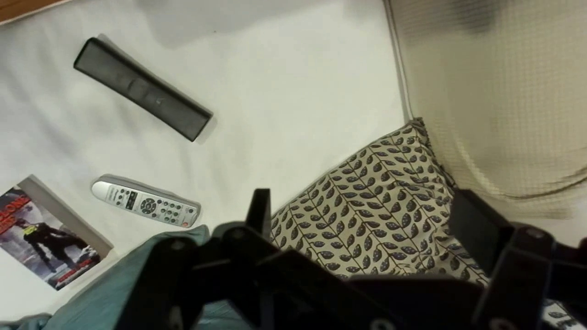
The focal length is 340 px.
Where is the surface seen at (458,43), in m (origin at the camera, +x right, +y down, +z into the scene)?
(0.218, -0.165, 0.451)

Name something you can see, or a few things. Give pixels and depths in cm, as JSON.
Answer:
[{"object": "patterned cushion", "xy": [367, 206], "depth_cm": 52.0}]

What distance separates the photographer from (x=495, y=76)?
1.415 feet

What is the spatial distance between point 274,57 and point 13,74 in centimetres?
36.8

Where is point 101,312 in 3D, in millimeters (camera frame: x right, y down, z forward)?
(-300, 226, 520)

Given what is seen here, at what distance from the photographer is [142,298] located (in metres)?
0.09

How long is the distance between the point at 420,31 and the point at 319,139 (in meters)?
0.22

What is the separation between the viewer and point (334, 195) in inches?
21.61

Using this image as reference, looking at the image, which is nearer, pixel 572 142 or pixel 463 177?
pixel 572 142

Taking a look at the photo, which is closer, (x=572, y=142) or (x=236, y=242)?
(x=236, y=242)

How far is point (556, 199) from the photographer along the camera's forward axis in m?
0.44

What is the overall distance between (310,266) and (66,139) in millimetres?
558

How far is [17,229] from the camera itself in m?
0.52

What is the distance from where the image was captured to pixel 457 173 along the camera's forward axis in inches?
21.64

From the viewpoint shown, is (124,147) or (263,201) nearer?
(263,201)

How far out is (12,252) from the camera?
536 mm

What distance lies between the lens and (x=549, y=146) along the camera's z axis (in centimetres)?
43.0

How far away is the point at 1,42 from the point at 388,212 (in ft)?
1.94
